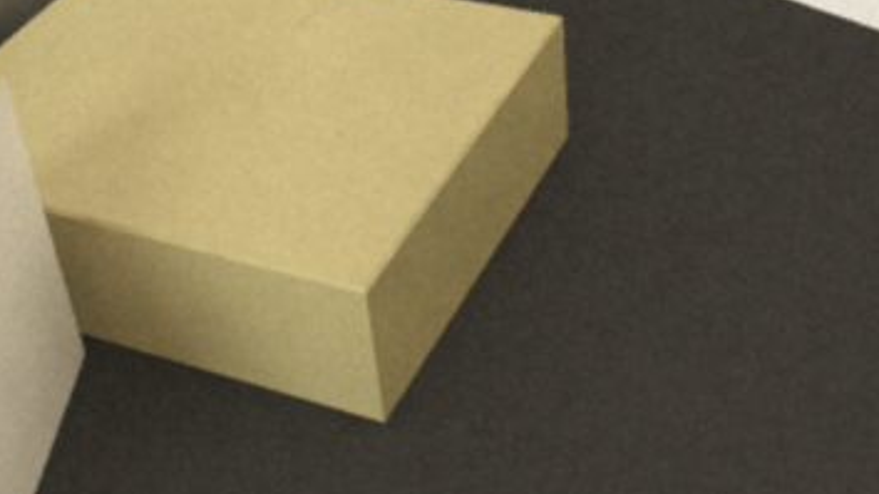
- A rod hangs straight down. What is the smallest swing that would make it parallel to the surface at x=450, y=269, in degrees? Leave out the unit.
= 0
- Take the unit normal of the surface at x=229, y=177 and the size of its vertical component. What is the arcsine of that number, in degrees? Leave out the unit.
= 90
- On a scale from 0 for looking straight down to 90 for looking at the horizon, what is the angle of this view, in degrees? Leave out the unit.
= 50
